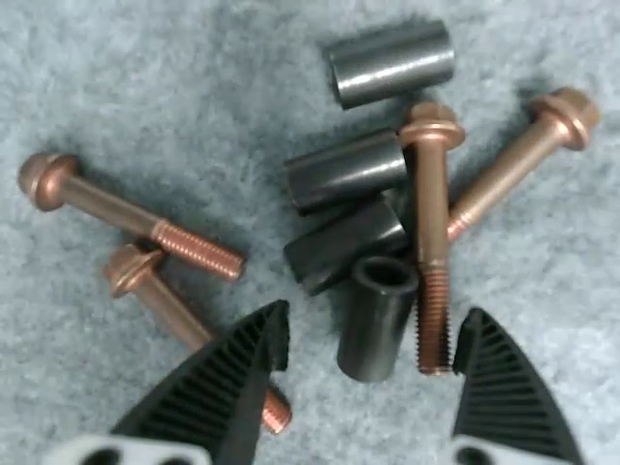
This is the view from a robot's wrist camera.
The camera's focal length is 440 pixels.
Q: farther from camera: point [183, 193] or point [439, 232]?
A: Point [183, 193]
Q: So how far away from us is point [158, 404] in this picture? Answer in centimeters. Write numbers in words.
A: Eight centimetres
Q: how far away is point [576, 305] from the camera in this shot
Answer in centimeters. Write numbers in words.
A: Thirteen centimetres
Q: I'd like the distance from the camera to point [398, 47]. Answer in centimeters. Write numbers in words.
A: Twelve centimetres
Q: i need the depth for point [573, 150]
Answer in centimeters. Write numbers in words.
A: Thirteen centimetres
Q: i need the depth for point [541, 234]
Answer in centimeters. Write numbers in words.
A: Thirteen centimetres
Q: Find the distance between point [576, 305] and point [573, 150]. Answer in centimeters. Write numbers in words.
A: Five centimetres
